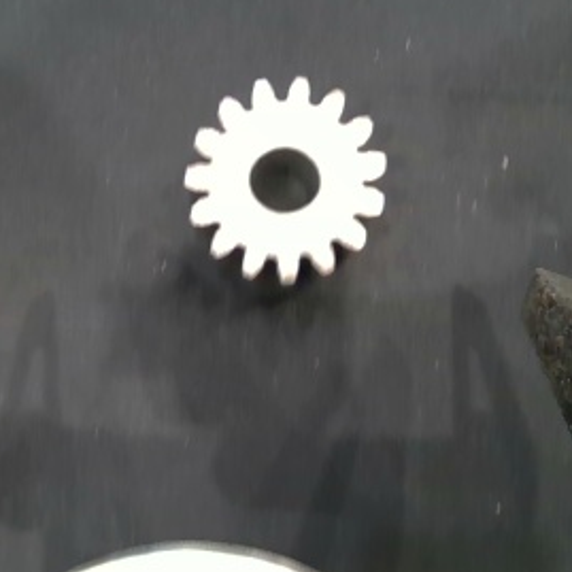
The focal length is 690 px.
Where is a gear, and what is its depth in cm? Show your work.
Position in the image: (290, 130)
Opposite edges: (280, 277), (290, 88)
Apparent span = √((290 - 280)² + (277 - 88)²) = 189 px
Physical span ≈ 4.0 cm
Distance from the camera = focal length · physical span / apparent span = 690 · 4.0 / 189 = 14.6 cm
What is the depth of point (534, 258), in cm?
16.3
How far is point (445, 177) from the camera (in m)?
0.165
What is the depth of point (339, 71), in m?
0.167
